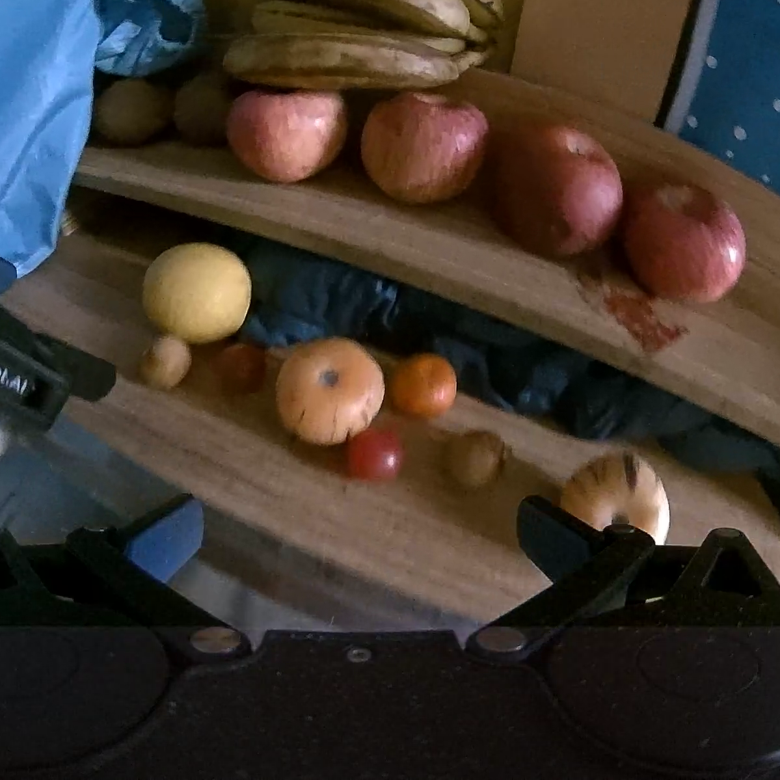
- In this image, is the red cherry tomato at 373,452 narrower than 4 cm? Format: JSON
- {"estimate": true}
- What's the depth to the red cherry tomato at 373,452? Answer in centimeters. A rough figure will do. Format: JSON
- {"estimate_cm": 20}
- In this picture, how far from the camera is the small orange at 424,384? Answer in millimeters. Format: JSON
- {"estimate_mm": 221}
